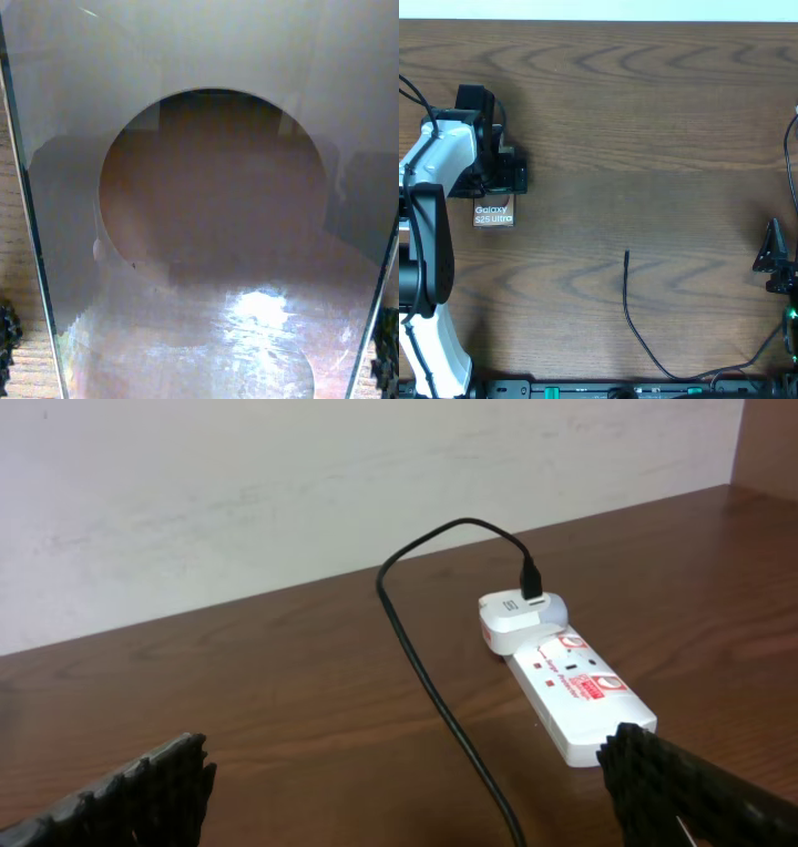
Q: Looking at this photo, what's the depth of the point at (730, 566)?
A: It's 0.424 m away.
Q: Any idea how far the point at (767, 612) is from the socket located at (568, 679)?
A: Somewhere around 0.214 m.
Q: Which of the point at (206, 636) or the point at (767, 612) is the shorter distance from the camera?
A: The point at (767, 612) is closer.
